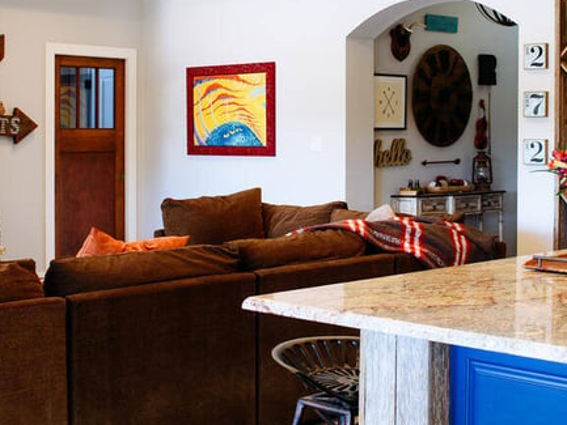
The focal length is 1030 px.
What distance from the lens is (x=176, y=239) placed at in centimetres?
464

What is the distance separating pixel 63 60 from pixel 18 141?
32.2 inches

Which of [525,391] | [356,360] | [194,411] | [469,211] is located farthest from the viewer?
[469,211]

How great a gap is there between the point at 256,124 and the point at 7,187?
6.67 feet

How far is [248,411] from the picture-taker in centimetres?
422

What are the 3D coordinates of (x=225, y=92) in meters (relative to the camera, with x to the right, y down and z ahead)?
(-0.47, -1.00, 8.51)

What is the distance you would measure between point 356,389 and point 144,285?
52.0 inches

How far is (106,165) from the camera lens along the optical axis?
904cm

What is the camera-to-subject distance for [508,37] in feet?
31.3

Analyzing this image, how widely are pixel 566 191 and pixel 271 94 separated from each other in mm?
5304

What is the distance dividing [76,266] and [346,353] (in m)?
1.12

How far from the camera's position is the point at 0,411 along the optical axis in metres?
3.47

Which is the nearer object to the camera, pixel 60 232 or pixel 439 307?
pixel 439 307

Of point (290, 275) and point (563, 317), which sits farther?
point (290, 275)

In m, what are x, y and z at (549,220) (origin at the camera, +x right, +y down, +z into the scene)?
(1.68, 0.05, 6.45)

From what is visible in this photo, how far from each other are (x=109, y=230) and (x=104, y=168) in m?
0.55

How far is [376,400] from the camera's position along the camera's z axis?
7.84 ft

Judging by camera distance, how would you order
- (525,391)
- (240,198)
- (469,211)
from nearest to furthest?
(525,391) < (240,198) < (469,211)

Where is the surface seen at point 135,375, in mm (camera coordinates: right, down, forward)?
(-533, 590, 3821)

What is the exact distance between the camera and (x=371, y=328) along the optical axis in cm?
232

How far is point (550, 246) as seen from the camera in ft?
21.4

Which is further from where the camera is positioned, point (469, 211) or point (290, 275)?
point (469, 211)

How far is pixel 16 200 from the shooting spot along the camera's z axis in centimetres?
837
